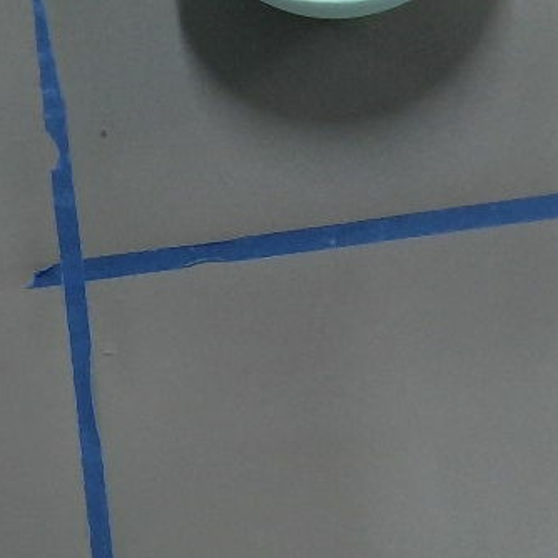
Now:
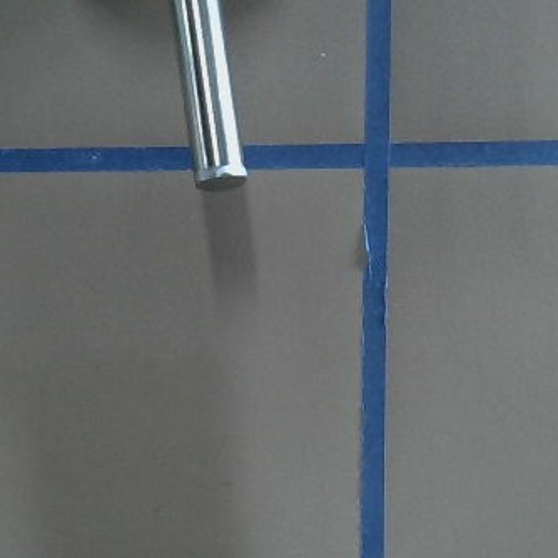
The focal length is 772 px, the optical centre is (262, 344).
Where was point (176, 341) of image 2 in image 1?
out of view
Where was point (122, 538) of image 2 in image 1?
out of view
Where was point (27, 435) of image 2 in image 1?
out of view
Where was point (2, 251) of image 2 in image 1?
out of view
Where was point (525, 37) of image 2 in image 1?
out of view
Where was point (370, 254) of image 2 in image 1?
out of view
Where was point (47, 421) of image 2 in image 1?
out of view
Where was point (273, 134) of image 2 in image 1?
out of view
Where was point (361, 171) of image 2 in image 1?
out of view
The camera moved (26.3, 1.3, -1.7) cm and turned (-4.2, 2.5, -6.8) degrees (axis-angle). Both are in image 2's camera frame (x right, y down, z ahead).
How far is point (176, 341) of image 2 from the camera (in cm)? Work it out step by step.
Same point in image 1: out of view, so can't triangulate
Depth by eye ~ 33.2 cm
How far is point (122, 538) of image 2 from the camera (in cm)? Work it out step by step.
Same point in image 1: out of view, so can't triangulate
Depth by eye ~ 33.9 cm
